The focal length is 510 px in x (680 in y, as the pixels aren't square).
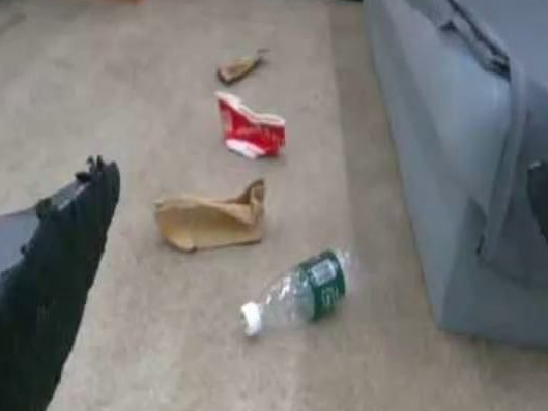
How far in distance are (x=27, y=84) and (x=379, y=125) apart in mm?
848

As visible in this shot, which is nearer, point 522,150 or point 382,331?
point 522,150

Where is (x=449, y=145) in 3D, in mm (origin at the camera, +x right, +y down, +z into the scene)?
(231, -59, 659)

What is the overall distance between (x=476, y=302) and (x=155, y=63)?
0.984 meters

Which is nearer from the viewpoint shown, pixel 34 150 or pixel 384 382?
pixel 384 382

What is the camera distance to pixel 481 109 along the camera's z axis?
580 mm

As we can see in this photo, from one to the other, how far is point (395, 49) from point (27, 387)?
107.4cm

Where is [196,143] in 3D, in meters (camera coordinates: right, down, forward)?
(-0.163, -0.099, 1.081)

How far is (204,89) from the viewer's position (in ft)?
4.217

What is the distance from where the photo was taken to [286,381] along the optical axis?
2.168ft

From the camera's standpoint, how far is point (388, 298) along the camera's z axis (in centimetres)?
78.8

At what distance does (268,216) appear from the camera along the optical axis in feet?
2.997

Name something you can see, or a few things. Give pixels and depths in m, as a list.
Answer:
- bottle (297, 291): 0.718 m

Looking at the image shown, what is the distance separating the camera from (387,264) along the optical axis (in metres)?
0.846

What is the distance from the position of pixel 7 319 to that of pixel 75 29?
1.586 metres

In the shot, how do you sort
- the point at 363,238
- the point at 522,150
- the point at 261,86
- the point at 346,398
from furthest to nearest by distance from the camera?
the point at 261,86, the point at 363,238, the point at 346,398, the point at 522,150

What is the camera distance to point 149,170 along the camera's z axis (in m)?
0.992

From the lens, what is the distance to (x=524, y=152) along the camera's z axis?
54.6 cm
